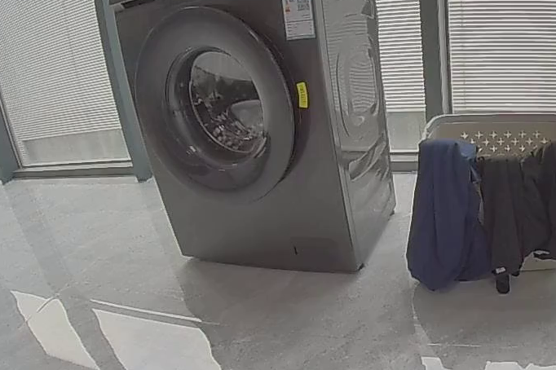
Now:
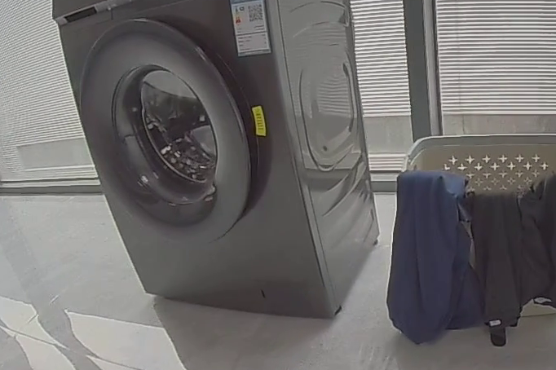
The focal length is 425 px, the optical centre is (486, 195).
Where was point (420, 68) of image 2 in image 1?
[433, 54]
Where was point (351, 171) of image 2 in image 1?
[372, 149]
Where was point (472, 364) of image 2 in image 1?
[480, 307]
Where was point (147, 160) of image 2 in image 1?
[192, 133]
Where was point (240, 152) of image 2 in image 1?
[285, 122]
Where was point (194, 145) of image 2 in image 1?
[235, 120]
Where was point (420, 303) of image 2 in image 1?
[436, 253]
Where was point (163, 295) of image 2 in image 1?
[200, 257]
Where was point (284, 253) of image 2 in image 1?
[317, 212]
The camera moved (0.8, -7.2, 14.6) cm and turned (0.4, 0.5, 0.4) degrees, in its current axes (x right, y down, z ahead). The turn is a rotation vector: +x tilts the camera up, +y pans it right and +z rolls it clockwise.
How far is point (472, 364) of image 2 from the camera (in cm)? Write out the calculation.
Match in image 1: (480, 307)
Lens distortion: too large to triangulate
Depth ≈ 81.3 cm
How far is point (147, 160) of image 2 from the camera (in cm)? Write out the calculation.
Match in image 1: (192, 133)
Lens distortion: too large to triangulate
Depth ≈ 80.9 cm
